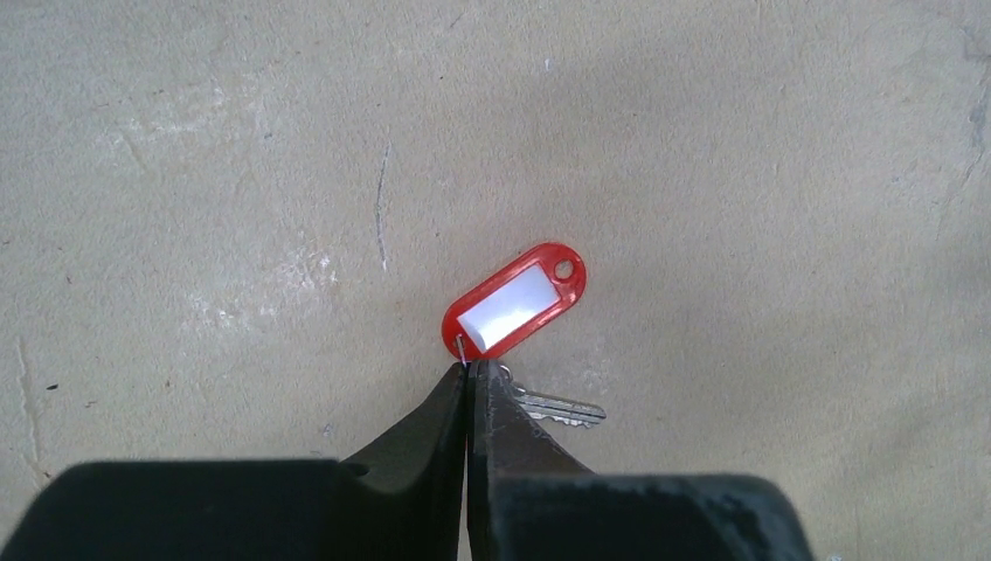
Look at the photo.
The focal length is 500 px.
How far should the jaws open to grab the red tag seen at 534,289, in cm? approximately 2.1 cm
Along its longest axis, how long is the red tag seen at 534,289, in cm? approximately 4.9 cm
